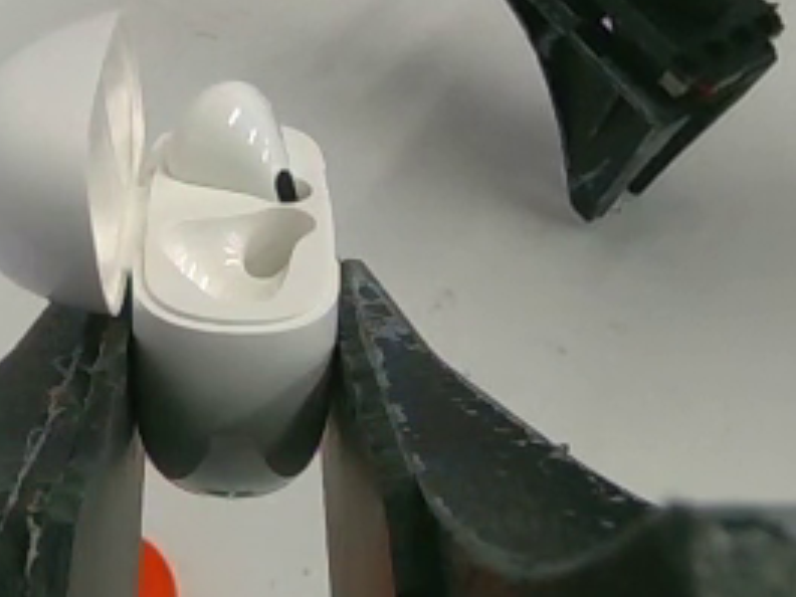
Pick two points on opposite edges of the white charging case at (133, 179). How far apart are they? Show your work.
Actual size ≈ 4.8 cm
Edges: (27, 47), (323, 413)
Size in the image = sqrt((323 - 27)^2 + (413 - 47)^2) = 471 px
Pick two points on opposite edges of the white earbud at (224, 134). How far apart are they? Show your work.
Actual size ≈ 1.2 cm
Edges: (179, 125), (285, 147)
Size in the image = sqrt((285 - 179)^2 + (147 - 125)^2) = 108 px
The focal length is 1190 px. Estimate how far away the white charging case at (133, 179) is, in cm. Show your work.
Depth = focal length * actual size / size in the image = 1190 * 4.8 / 471 = 12.1 cm
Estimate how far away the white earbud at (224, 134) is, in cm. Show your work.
Depth = focal length * actual size / size in the image = 1190 * 1.2 / 108 = 13.2 cm
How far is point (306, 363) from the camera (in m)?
0.116
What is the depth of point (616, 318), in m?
0.483
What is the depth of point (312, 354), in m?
0.116
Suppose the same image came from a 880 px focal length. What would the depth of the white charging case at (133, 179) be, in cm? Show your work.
Depth = focal length * actual size / size in the image = 880 * 4.8 / 471 = 9.0 cm
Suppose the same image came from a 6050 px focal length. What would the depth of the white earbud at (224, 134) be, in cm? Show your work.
Depth = focal length * actual size / size in the image = 6050 * 1.2 / 108 = 67.2 cm
